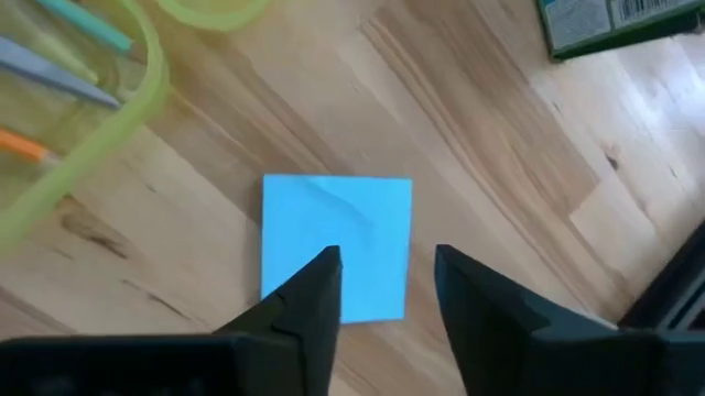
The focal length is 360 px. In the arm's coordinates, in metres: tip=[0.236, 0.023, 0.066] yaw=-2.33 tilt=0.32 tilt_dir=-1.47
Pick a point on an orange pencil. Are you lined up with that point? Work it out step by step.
Orange pencil: pixel (25, 147)
Spot straight below the gripper: (344, 218)
Offset right in the image ≈ -0.133 m
Offset up in the image ≈ 0.036 m
Image right, in the arm's axes = (cos(yaw), sin(yaw)) = (cos(-2.33), sin(-2.33)) = (-0.688, -0.725)
Image up, in the arm's axes = (-sin(yaw), cos(yaw)) = (0.725, -0.688)
Move = offset right * image right + offset up * image up = -0.133 * (-0.688, -0.725) + 0.036 * (0.725, -0.688) = (0.118, 0.072) m
New position = tip + move = (0.236, 0.023) + (0.118, 0.072) = (0.354, 0.095) m
Length of the move = sqrt(0.118^2 + 0.072^2) = 0.138 m
Lined up (within 0.02 m)? 0.138 >= 0.02, so no
